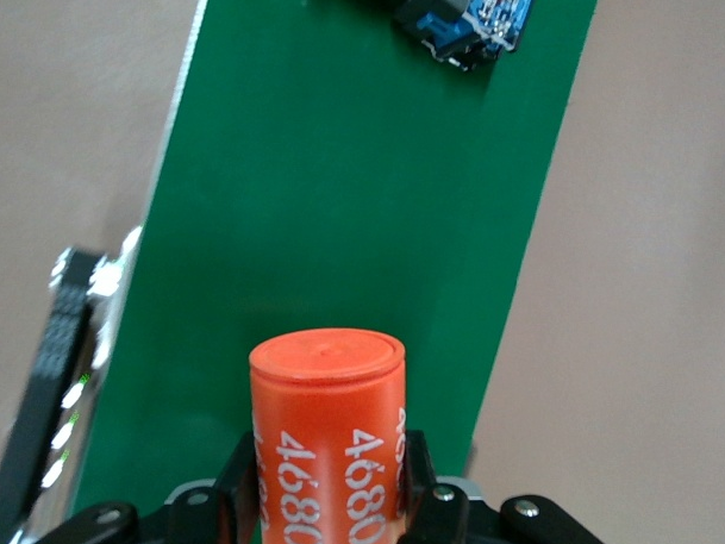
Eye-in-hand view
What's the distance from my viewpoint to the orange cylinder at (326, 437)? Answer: Roughly 11.4 centimetres.
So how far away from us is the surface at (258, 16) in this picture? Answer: Roughly 16.0 centimetres.
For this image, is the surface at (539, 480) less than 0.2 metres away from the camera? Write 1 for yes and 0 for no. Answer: 0
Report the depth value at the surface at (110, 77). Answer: Roughly 20.5 centimetres.
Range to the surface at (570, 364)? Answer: Roughly 30.5 centimetres.
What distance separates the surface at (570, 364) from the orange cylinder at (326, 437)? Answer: Roughly 24.3 centimetres.
